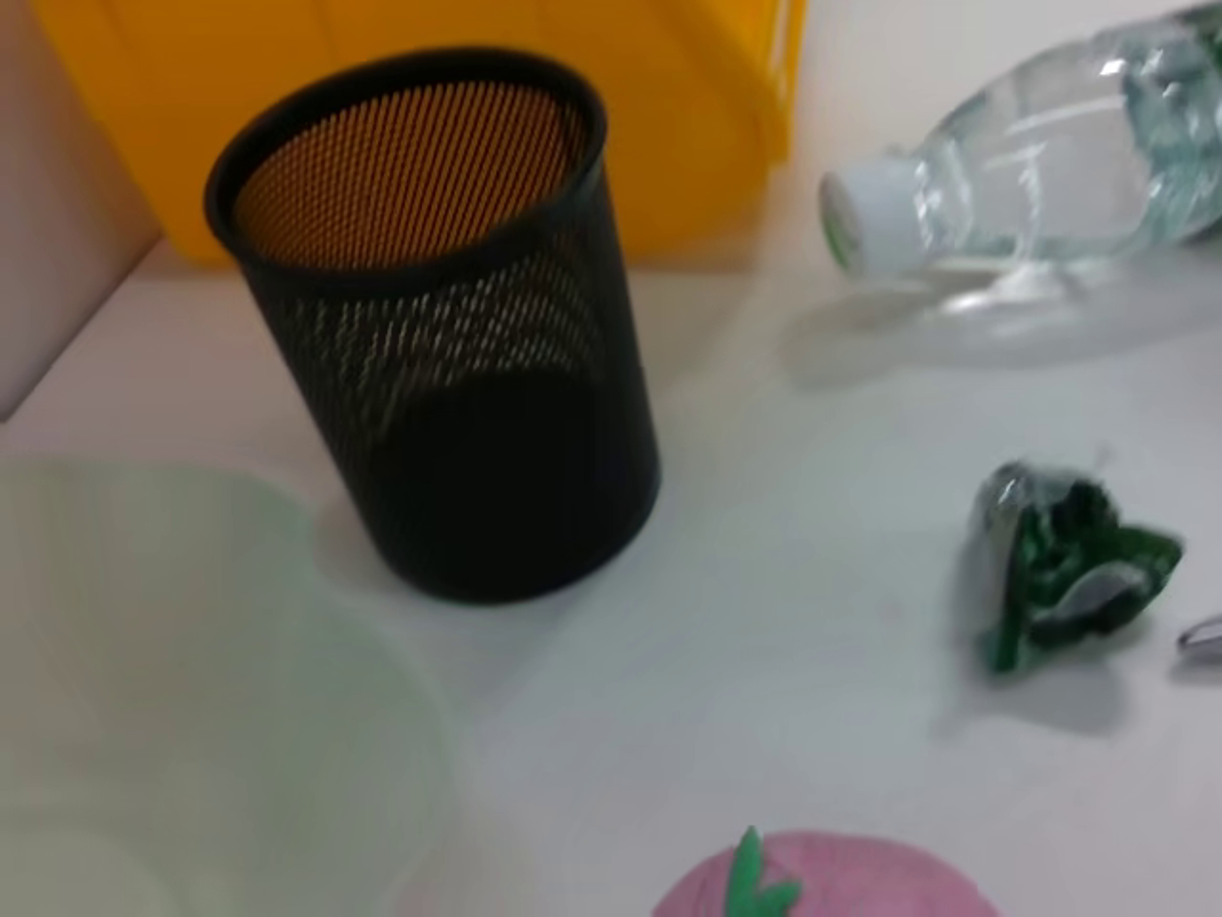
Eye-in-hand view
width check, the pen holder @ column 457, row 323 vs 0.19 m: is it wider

No

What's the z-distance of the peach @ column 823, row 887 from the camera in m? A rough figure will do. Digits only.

0.22

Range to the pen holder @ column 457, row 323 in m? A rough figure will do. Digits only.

0.22

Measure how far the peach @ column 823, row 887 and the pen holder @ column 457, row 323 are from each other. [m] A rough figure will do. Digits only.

0.13

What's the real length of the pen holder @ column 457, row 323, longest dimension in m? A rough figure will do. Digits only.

0.13

